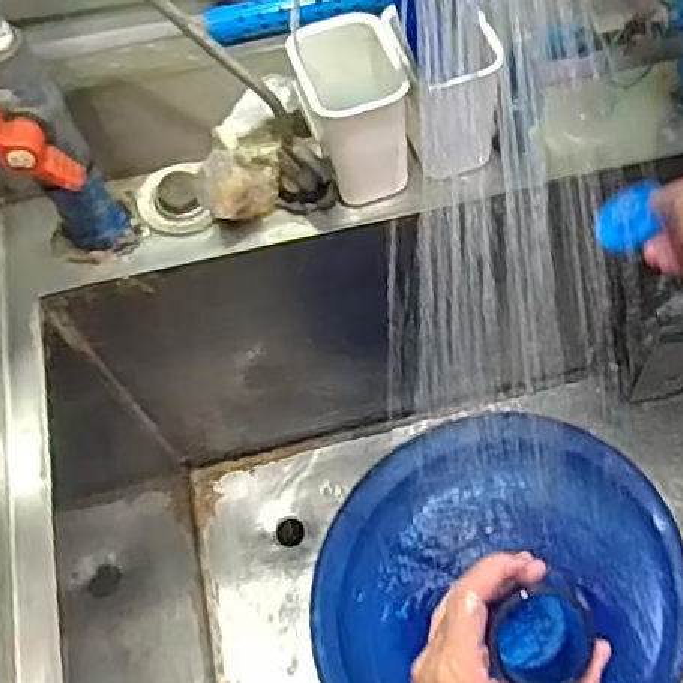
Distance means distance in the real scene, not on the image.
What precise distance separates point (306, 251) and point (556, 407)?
14.09 inches

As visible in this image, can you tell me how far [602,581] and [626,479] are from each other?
0.258 ft

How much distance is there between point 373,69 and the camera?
26.03 inches

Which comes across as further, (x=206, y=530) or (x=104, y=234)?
(x=206, y=530)

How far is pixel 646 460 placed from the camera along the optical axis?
3.224 ft

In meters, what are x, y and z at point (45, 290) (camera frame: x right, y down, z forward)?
(-0.221, -0.038, 0.686)

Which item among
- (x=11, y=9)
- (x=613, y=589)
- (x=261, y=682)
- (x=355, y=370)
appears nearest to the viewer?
(x=613, y=589)

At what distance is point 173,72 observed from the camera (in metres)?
0.712

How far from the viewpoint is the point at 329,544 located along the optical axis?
558 millimetres

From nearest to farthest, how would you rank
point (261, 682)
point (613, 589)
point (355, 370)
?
1. point (613, 589)
2. point (261, 682)
3. point (355, 370)

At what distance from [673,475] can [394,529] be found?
0.574 meters

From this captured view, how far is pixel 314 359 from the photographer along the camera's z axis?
1.041m

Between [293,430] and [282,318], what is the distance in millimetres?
137

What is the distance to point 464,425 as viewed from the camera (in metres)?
0.535

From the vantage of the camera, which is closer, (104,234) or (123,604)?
(104,234)

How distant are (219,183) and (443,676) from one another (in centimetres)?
40.7

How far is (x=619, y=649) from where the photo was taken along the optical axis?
0.491 meters

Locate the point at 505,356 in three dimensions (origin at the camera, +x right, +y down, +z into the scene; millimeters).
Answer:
(202, 19, 1015)

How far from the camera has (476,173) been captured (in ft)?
2.347

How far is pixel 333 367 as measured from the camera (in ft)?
3.410

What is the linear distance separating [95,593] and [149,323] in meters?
0.371

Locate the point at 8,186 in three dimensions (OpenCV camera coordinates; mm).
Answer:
(-270, -126, 750)

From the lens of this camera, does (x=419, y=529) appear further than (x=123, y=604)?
No
